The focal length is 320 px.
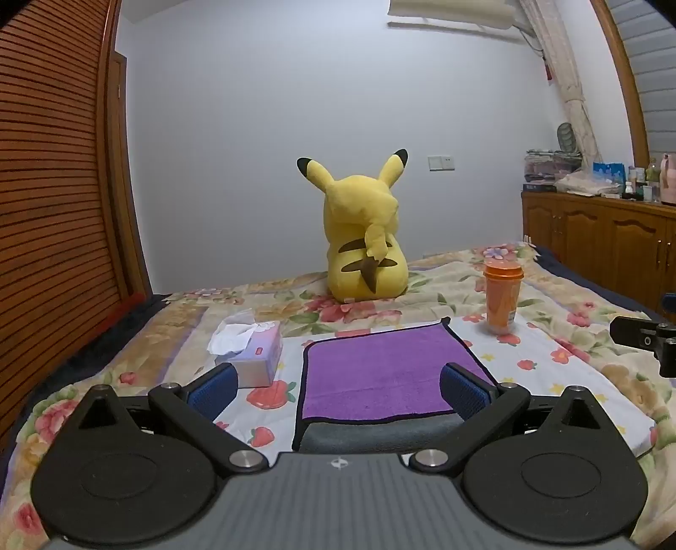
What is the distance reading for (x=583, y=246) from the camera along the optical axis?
1.30 meters

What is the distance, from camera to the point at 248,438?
1.206 ft

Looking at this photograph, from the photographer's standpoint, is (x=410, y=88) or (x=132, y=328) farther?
(x=410, y=88)

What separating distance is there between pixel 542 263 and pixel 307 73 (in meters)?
1.62

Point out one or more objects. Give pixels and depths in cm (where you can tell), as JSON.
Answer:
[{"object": "tissue box", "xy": [254, 351], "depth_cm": 49.0}, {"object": "yellow plush toy", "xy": [363, 237], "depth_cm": 85.1}, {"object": "orange lidded cup", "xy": [502, 294], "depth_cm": 53.7}, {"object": "wooden cabinet", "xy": [600, 237], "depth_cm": 114.7}, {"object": "slatted wardrobe", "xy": [51, 191]}, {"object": "purple towel", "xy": [376, 372], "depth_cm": 49.4}]

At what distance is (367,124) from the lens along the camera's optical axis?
166.2 centimetres

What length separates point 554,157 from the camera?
143.1 cm

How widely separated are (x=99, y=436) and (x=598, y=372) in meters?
0.58

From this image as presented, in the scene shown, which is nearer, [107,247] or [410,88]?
[107,247]

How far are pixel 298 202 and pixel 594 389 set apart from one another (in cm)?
171.2

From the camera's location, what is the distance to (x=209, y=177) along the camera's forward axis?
168.6 cm

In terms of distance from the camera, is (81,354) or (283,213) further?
(283,213)

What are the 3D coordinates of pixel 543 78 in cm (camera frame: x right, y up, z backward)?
(147.1, 156.7, -153.0)

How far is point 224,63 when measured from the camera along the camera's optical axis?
1460 millimetres

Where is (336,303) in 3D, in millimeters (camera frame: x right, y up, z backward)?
(-17, -29, -905)

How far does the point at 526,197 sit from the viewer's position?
1.77 metres

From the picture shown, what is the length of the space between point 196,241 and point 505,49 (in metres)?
2.51

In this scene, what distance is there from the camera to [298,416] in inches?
16.07
